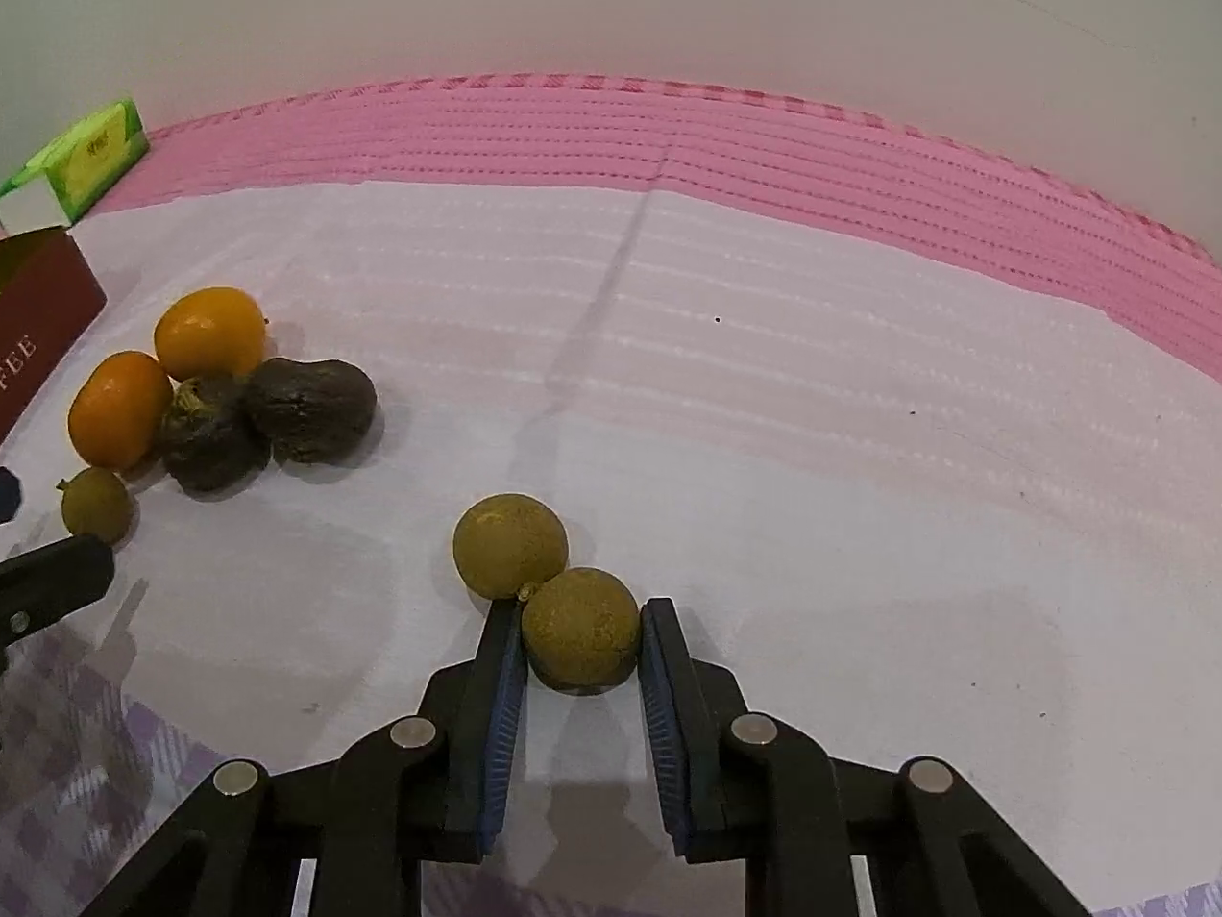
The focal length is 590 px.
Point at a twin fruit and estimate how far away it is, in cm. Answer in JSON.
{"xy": [509, 544], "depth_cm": 12.0}
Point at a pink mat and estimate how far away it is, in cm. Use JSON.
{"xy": [680, 134], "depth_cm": 27.6}
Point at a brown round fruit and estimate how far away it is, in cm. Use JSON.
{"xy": [581, 629], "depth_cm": 11.0}
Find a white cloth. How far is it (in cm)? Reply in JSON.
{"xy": [872, 441], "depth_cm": 15.8}
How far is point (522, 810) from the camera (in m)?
0.106
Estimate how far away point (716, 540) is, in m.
0.142
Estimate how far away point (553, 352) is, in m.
0.183
